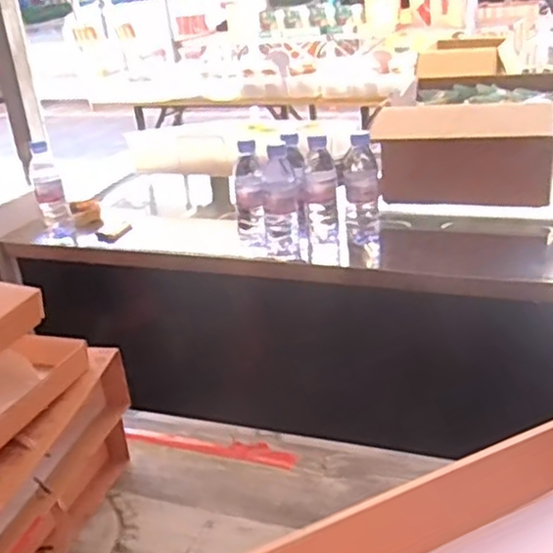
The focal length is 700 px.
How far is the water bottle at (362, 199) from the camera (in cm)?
117.3
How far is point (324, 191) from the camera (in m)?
1.17
